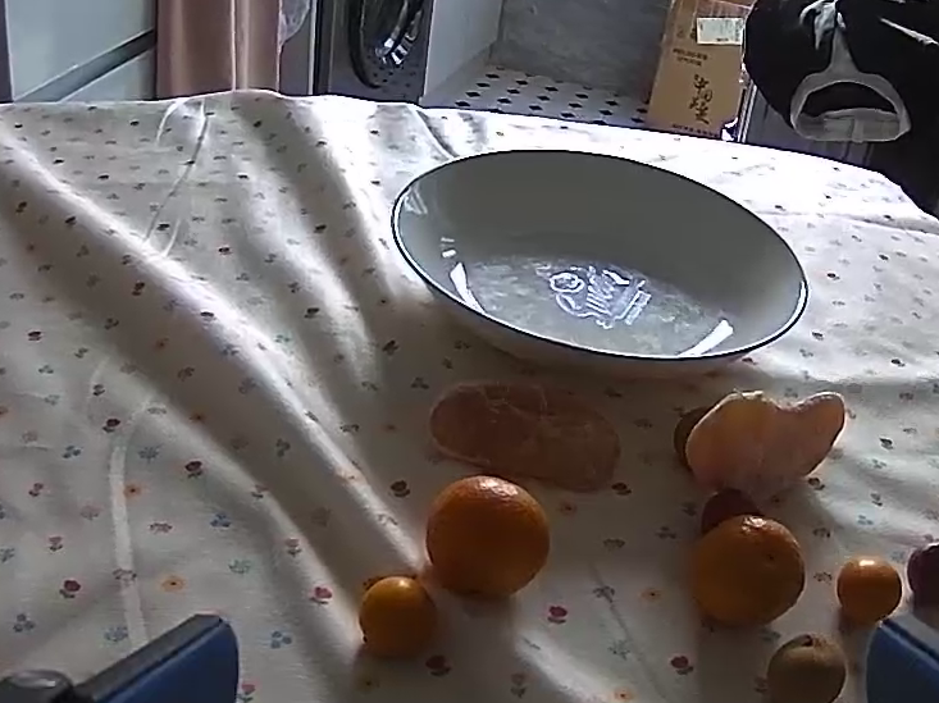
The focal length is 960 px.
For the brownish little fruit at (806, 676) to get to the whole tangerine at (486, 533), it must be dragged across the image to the left.
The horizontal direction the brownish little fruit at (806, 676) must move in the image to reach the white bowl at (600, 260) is left.
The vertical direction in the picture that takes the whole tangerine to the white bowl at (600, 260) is up.
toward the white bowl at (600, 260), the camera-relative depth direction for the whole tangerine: farther
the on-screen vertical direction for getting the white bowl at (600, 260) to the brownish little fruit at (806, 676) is down
